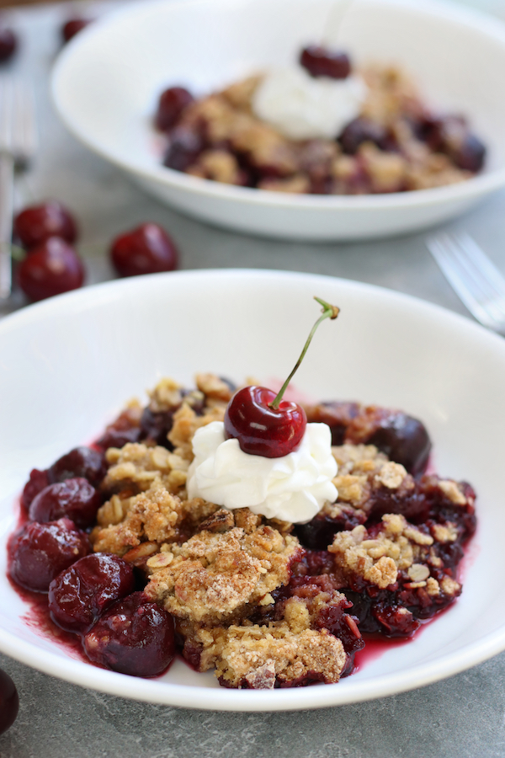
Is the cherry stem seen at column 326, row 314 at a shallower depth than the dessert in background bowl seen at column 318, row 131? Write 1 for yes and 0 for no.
1
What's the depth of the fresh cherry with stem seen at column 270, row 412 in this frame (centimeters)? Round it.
32 centimeters from the camera.
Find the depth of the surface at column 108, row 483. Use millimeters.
It's about 351 millimeters away.
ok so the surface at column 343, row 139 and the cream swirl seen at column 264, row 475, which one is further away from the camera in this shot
That would be the surface at column 343, row 139.
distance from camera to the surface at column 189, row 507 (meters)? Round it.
About 0.33 meters.
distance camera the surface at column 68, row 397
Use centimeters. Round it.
Roughly 39 centimeters from the viewpoint.
